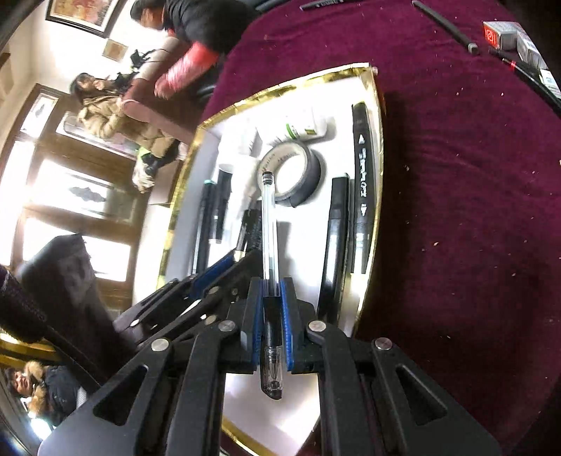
pixel (167,125) camera range - 104.3 centimetres
pixel (159,393) camera range - 4.4 centimetres
pixel (368,225) camera range - 11.2 centimetres
pixel (419,73) camera range - 11.5 centimetres
